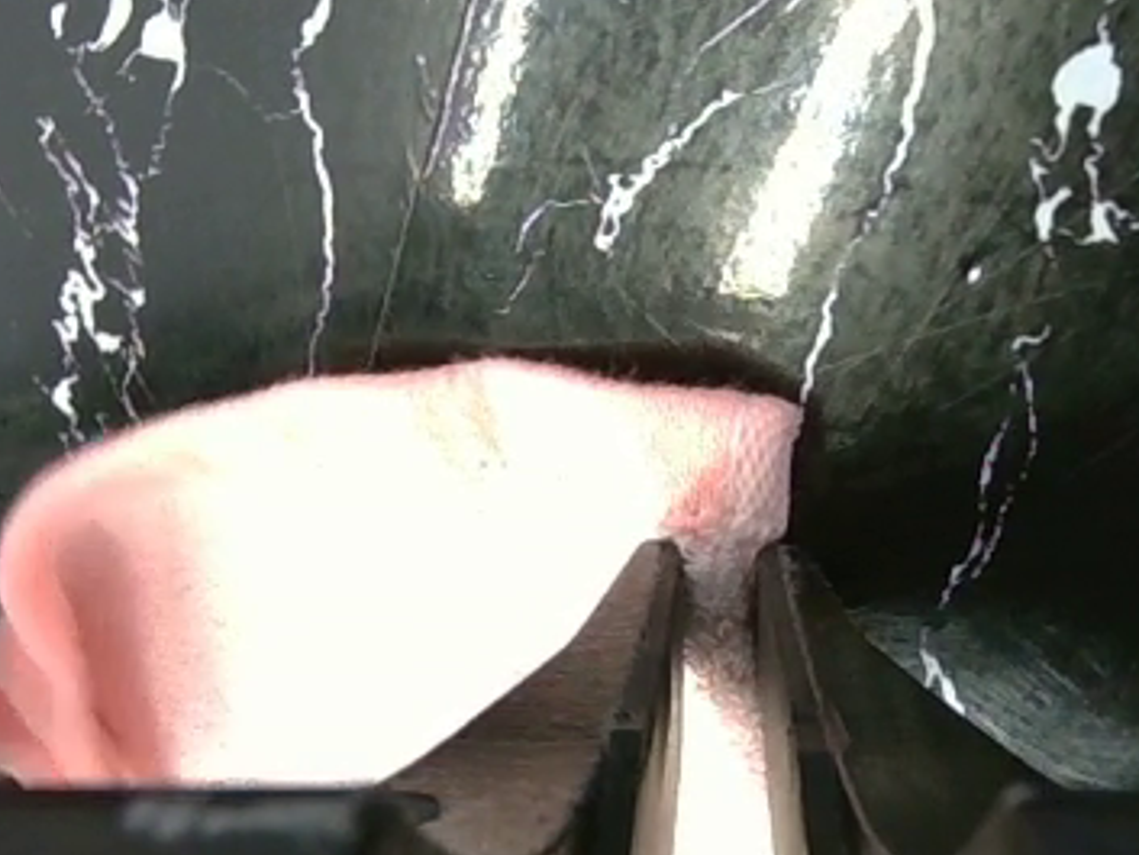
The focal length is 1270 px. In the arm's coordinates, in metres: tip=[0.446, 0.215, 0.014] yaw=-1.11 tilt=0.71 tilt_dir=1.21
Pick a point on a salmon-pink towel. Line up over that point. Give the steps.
Salmon-pink towel: at (275, 585)
Spot straight below the gripper: (723, 566)
Offset right in the picture ≈ -0.082 m
Offset up in the picture ≈ -0.025 m
Picture right, in the arm's axes = (cos(yaw), sin(yaw)) = (cos(-1.11), sin(-1.11)) = (0.445, -0.896)
Picture up, in the arm's axes = (-sin(yaw), cos(yaw)) = (0.896, 0.445)
Move = offset right × picture right + offset up × picture up = -0.082 × (0.445, -0.896) + (-0.025) × (0.896, 0.445) = (-0.059, 0.062) m
New position = tip + move = (0.446, 0.215) + (-0.059, 0.062) = (0.387, 0.277) m
Distance to move = √((-0.059)² + 0.062²) = 0.086 m
Already lined up (within 0.02 m)? 0.086 ≥ 0.02, so no
